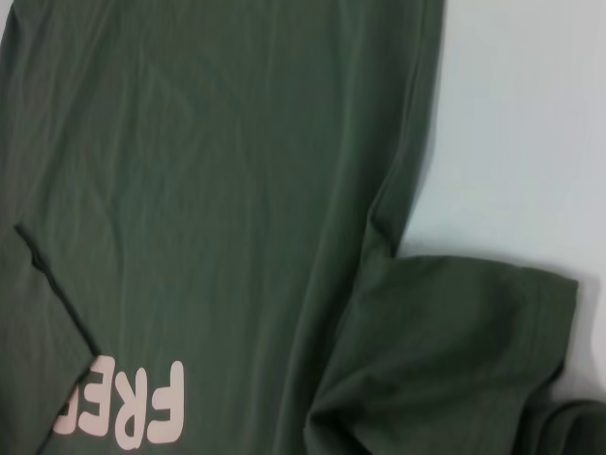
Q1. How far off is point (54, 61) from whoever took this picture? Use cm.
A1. Approximately 55.3 centimetres.

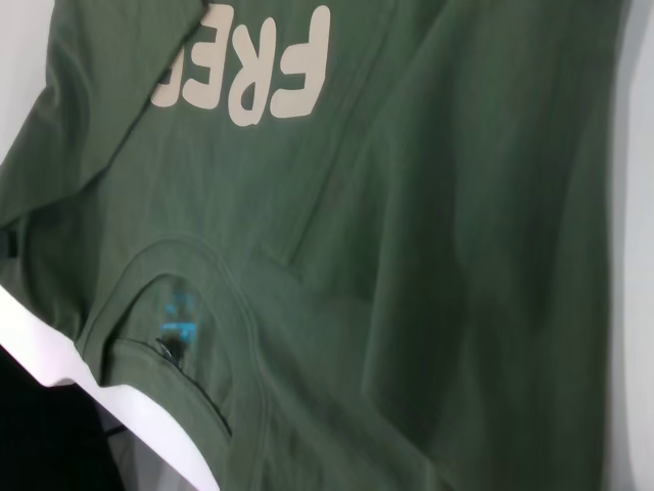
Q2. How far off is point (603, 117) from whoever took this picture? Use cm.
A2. Approximately 18.2 centimetres.

